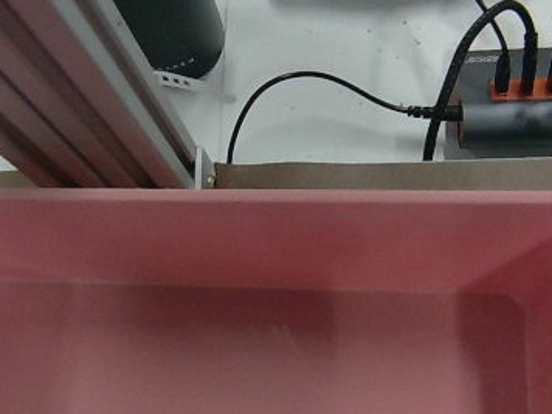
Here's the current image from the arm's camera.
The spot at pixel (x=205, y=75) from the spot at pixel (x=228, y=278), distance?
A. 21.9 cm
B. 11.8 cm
A.
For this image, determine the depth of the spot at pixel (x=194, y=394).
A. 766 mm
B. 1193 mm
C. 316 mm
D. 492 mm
C.
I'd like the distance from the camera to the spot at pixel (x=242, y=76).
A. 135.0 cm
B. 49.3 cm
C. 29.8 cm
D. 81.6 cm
B.
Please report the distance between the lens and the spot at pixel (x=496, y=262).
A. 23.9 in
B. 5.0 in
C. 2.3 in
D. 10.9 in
D.
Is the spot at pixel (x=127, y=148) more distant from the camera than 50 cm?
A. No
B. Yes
A.
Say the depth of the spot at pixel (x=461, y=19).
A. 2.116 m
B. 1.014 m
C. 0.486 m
C.
